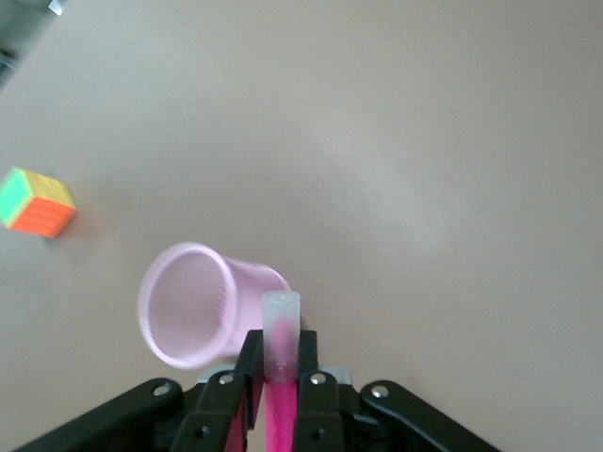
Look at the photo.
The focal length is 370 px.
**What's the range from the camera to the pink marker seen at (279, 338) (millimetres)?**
145 millimetres

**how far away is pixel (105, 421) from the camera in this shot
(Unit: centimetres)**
9.8 centimetres

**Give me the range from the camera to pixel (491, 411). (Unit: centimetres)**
25.7 centimetres

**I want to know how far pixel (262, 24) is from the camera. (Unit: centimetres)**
43.1 centimetres

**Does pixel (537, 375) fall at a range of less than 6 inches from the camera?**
Nope

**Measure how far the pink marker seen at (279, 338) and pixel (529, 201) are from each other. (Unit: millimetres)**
230 millimetres

